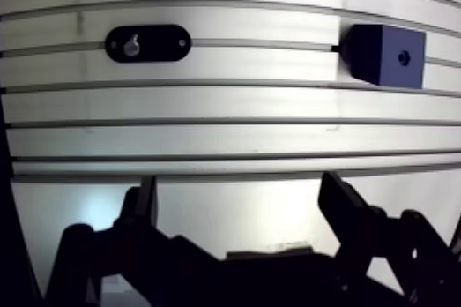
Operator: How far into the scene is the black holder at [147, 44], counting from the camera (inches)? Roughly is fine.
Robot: Its depth is about 15 inches.
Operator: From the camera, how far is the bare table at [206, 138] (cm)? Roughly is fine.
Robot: It's about 44 centimetres away.
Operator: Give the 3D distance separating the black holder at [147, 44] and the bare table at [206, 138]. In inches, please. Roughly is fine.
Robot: My estimate is 6 inches.
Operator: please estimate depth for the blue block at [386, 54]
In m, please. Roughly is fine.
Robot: Approximately 0.34 metres.
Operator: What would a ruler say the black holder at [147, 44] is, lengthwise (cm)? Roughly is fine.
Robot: Looks like 10 centimetres.
